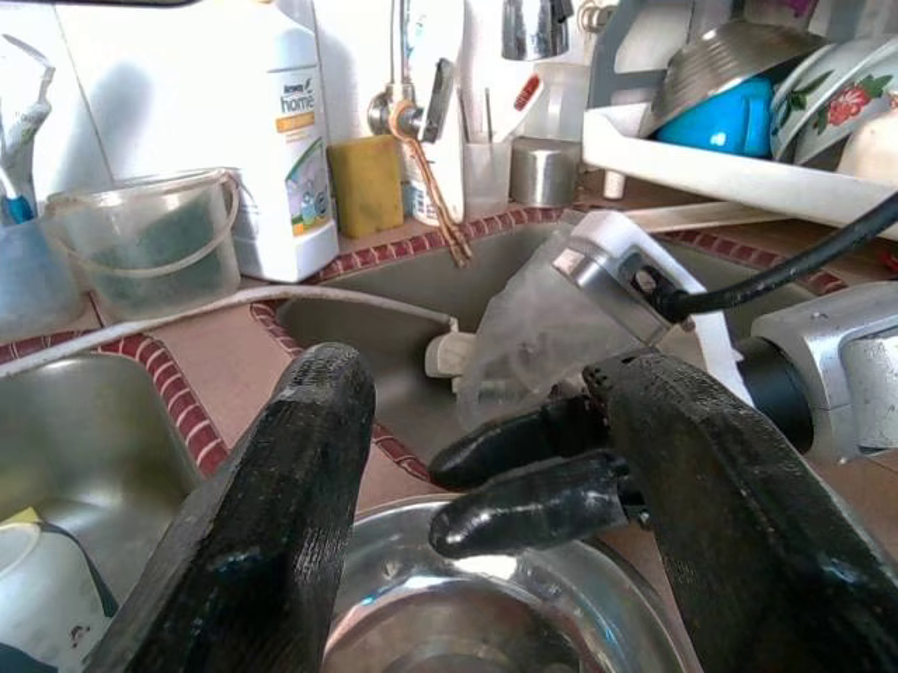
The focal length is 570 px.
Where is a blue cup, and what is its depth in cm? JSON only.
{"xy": [731, 125], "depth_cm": 60.1}
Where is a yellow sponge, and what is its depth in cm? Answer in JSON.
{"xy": [366, 161], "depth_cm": 54.7}
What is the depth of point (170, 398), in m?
0.34
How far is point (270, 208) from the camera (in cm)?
44.0
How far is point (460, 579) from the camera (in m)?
0.22
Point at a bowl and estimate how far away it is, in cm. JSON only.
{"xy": [559, 610], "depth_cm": 20.6}
